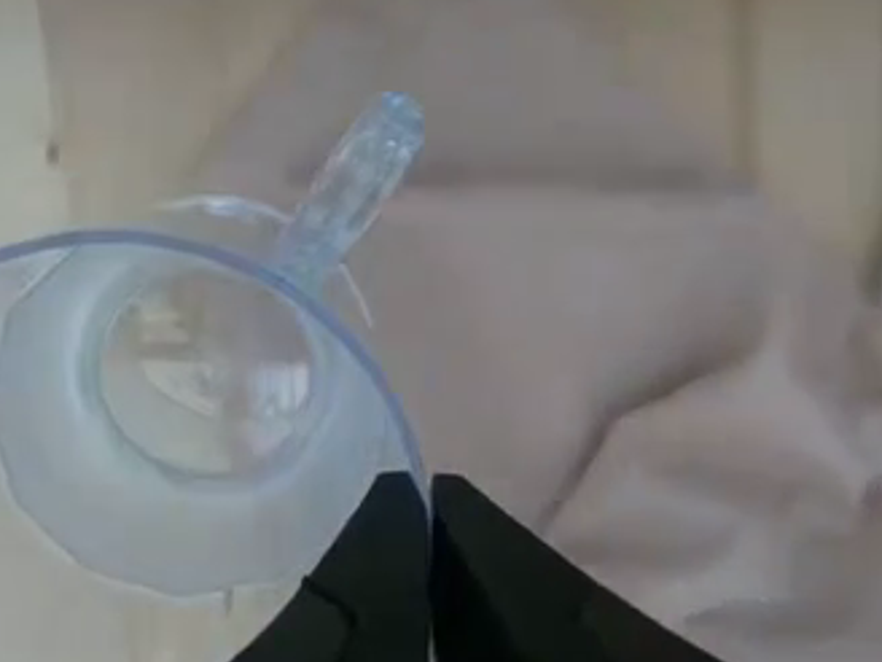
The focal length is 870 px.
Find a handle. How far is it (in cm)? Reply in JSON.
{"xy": [377, 149], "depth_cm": 22.4}
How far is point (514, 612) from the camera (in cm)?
7.0
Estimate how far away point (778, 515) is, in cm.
23.5
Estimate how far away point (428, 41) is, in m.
0.23
